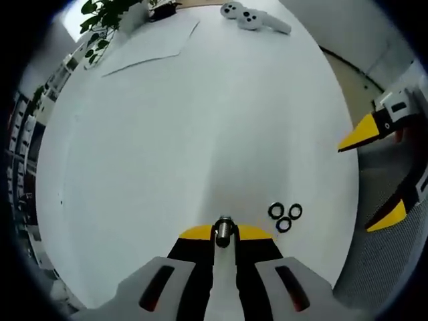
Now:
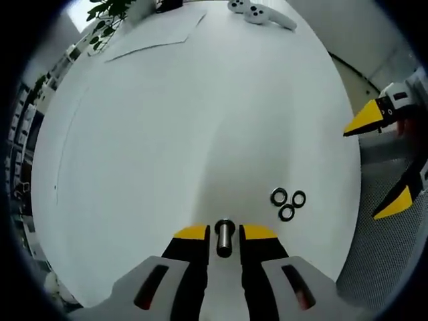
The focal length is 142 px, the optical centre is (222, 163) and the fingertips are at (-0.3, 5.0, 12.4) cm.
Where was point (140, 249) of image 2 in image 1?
[146, 252]
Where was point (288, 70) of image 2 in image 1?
[284, 77]
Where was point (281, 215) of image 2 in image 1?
[279, 227]
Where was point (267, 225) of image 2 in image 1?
[262, 227]
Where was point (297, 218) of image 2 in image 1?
[294, 228]
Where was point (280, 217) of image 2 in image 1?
[278, 229]
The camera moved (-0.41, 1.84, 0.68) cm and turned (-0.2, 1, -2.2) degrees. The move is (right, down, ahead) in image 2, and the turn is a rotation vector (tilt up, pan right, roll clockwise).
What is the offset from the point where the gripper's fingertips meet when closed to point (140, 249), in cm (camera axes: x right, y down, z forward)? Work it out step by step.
Same point in image 1: (146, 252)
Lens distortion: too large to triangulate
Depth ~ 13.1 cm
Right of the camera ~ -10.1 cm
Down from the camera ~ 10.7 cm
Offset = (right, down, depth) - fingertips = (-10.1, 10.7, 13.1) - (-0.3, 5.0, 12.4) = (-9.8, 5.7, 0.7) cm
Is that point where the fingertips would close? no
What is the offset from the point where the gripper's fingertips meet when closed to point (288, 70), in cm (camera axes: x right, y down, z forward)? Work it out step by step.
Same point in image 1: (284, 77)
Lens distortion: too large to triangulate
Depth ~ 17.0 cm
Right of the camera ~ 10.5 cm
Down from the camera ~ -14.6 cm
Offset = (right, down, depth) - fingertips = (10.5, -14.6, 17.0) - (-0.3, 5.0, 12.4) = (10.8, -19.6, 4.6) cm
Is that point where the fingertips would close? no
